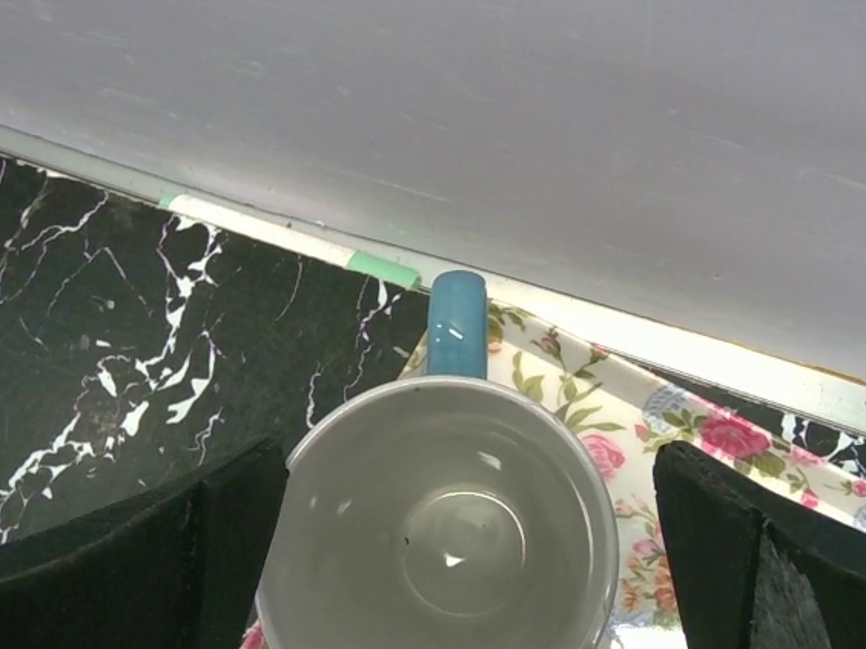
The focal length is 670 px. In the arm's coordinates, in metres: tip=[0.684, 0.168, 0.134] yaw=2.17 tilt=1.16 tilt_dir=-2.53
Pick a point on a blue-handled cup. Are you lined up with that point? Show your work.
Blue-handled cup: at (438, 583)
Spot straight below the gripper: (482, 496)
Gap right in the image: about -0.015 m
Gap up in the image: about -0.030 m
Image right, in the arm's axes = (cos(yaw), sin(yaw)) = (cos(2.17), sin(2.17)) = (-0.564, 0.826)
Image up, in the arm's axes = (-sin(yaw), cos(yaw)) = (-0.826, -0.564)
Move = gap right * image right + gap up * image up = -0.015 * (-0.564, 0.826) + (-0.030) * (-0.826, -0.564) = (0.033, 0.005) m
Target = tip + move = (0.684, 0.168) + (0.033, 0.005) = (0.717, 0.173) m
Distance to move = sqrt(0.033^2 + 0.005^2) = 0.033 m
Lined up (within 0.02 m)? 0.033 >= 0.02, so no
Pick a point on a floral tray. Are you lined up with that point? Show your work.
Floral tray: at (627, 410)
Spot straight below the gripper: (482, 496)
Gap right in the image: about 0.056 m
Gap up in the image: about 0.033 m
Image right, in the arm's axes = (cos(yaw), sin(yaw)) = (cos(2.17), sin(2.17)) = (-0.564, 0.826)
Image up, in the arm's axes = (-sin(yaw), cos(yaw)) = (-0.826, -0.564)
Move = gap right * image right + gap up * image up = 0.056 * (-0.564, 0.826) + 0.033 * (-0.826, -0.564) = (-0.059, 0.028) m
Target = tip + move = (0.684, 0.168) + (-0.059, 0.028) = (0.625, 0.196) m
Distance to move = sqrt((-0.059)^2 + 0.028^2) = 0.065 m
Lined up (within 0.02 m)? 0.065 >= 0.02, so no
